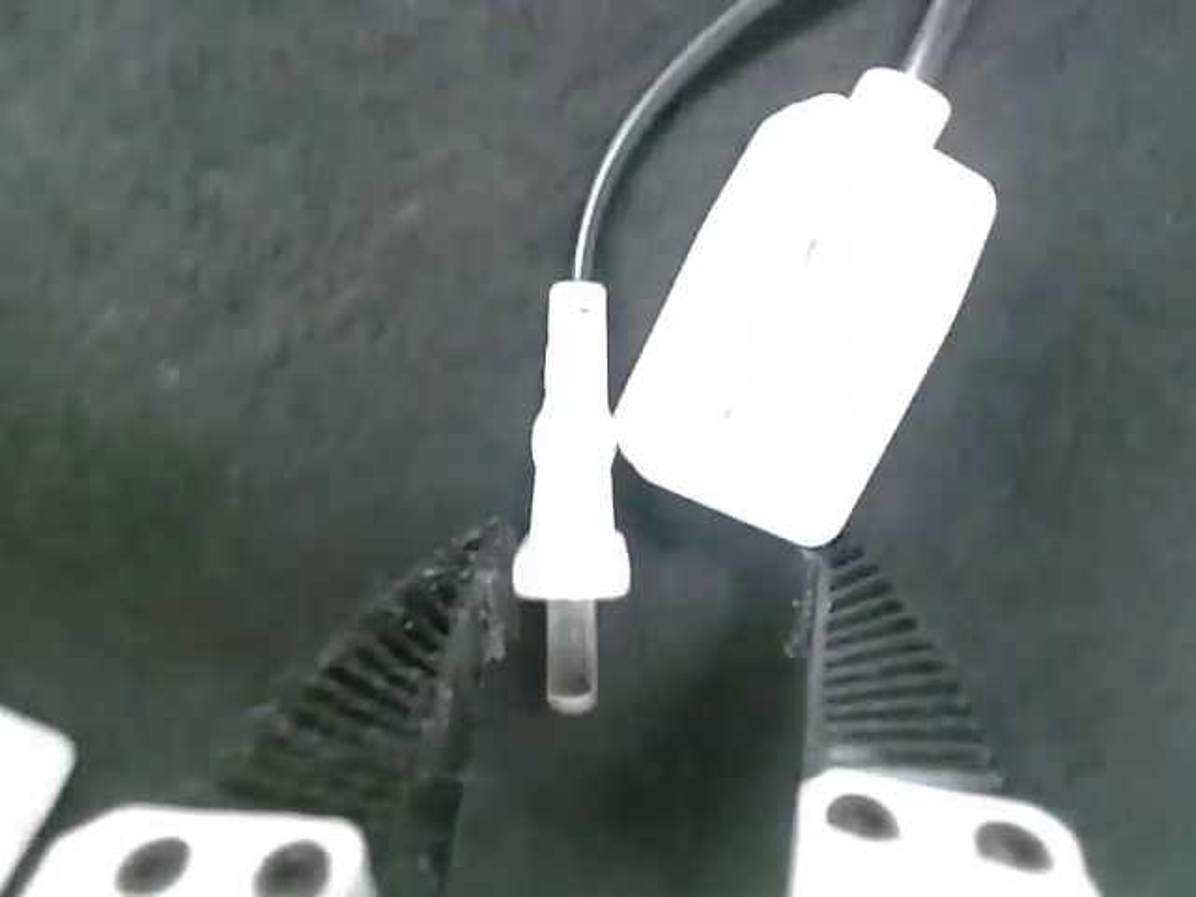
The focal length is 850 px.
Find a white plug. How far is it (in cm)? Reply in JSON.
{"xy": [570, 559], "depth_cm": 10.7}
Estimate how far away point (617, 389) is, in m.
0.119
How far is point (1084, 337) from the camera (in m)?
0.121
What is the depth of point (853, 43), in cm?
10.9
